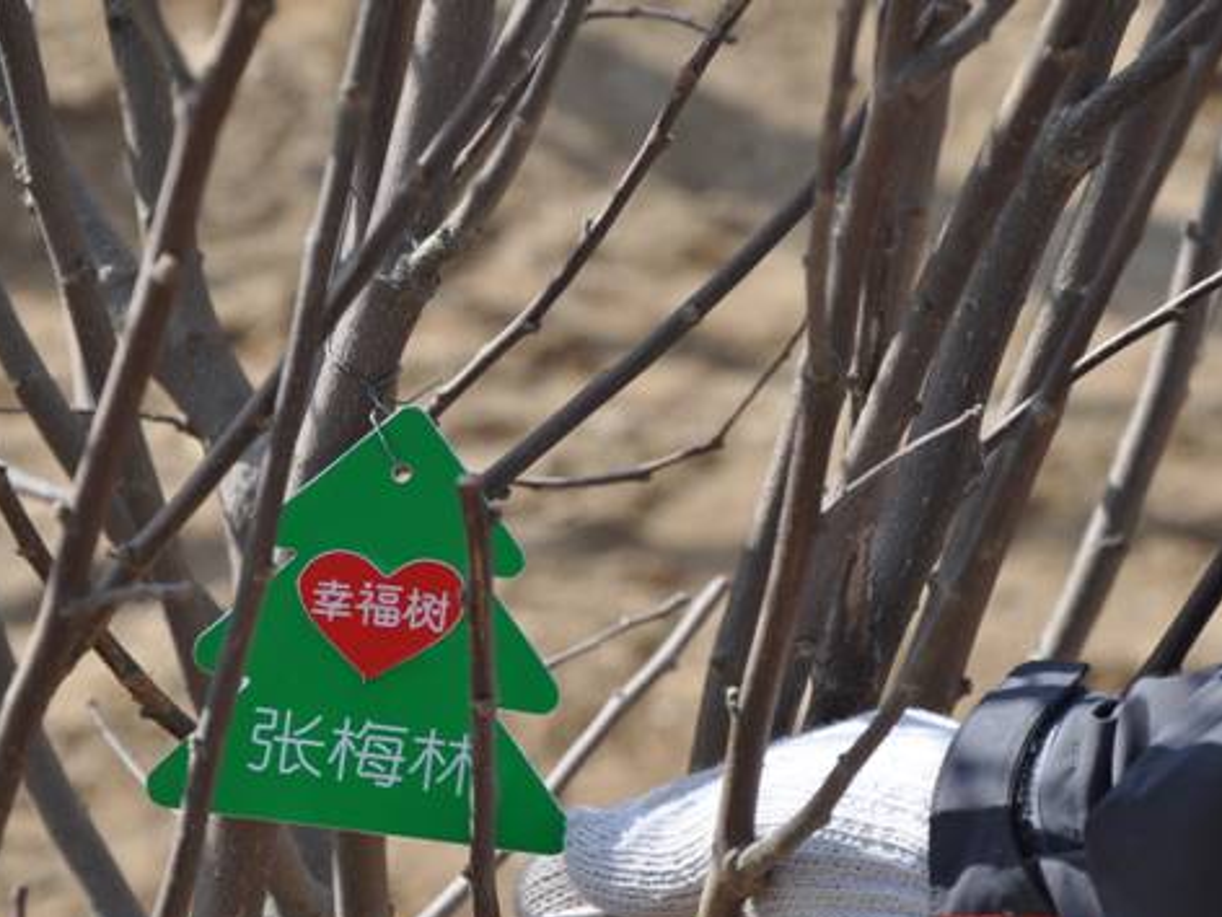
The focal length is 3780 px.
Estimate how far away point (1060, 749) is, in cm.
85.9
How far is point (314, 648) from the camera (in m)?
0.850
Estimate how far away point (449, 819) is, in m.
0.853
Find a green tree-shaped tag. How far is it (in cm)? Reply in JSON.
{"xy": [376, 659], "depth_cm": 85.5}
